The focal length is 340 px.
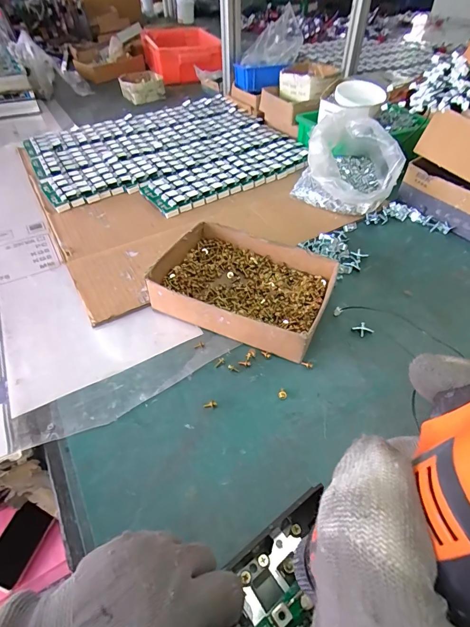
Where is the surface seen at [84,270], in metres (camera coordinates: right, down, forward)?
(-0.220, -0.063, 0.505)

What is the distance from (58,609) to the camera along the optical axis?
17.0cm

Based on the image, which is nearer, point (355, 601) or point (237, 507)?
point (355, 601)

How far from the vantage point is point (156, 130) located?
0.840m

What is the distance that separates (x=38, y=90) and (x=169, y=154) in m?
0.856

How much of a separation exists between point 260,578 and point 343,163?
66.4 cm

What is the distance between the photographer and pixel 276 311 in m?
0.429

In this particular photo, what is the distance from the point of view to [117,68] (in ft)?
5.030

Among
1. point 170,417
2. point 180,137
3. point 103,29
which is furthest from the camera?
point 103,29

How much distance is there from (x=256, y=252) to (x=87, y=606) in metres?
0.414

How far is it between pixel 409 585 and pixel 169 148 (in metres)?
0.842

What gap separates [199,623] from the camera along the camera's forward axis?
0.167 meters

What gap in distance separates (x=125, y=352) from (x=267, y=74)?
89.2cm

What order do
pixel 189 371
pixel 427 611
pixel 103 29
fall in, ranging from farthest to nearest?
1. pixel 103 29
2. pixel 189 371
3. pixel 427 611

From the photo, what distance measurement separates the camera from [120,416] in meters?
0.353

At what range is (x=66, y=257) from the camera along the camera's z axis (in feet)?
1.745

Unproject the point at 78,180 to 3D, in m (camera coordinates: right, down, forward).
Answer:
(-0.299, -0.253, 0.657)

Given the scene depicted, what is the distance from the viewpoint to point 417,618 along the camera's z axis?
0.068m

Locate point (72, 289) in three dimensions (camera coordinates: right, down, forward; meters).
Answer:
(-0.226, -0.033, 0.479)

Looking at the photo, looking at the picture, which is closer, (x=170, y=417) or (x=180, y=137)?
(x=170, y=417)

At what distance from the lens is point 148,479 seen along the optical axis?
0.313m
